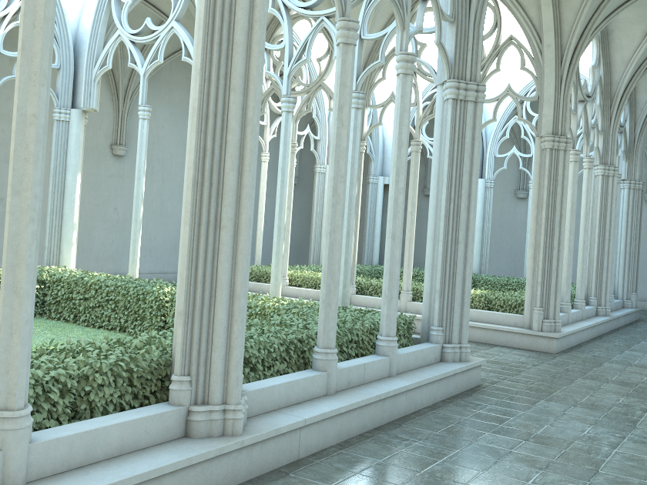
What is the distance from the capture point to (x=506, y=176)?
26448 mm

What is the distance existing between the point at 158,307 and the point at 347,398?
5.03 metres

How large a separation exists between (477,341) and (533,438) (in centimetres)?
655

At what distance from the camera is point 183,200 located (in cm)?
546

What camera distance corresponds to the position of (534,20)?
1279 centimetres

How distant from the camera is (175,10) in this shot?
39.8ft

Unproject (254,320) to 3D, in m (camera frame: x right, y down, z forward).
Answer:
(-0.73, 0.83, 7.33)

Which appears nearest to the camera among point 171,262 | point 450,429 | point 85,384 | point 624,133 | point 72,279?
point 85,384

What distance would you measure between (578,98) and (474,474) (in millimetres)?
11312

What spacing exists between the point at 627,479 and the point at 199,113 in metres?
4.69

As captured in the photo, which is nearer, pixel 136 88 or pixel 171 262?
pixel 136 88

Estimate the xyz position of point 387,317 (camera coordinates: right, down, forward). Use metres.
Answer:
(0.73, 0.86, 7.80)

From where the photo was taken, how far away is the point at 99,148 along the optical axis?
1953cm

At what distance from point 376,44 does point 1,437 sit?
12879 millimetres

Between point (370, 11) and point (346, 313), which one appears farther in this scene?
point (370, 11)

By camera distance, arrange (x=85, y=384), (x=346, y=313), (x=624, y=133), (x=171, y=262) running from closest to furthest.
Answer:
(x=85, y=384) → (x=346, y=313) → (x=624, y=133) → (x=171, y=262)

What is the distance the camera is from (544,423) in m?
7.55

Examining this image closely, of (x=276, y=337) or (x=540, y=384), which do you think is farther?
(x=540, y=384)

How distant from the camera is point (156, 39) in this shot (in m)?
12.5

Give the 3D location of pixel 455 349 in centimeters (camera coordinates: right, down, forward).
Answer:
(174, 142, 901)

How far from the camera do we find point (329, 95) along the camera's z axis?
16.0 m

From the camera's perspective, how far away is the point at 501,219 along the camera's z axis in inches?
1044

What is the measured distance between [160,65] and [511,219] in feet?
46.6
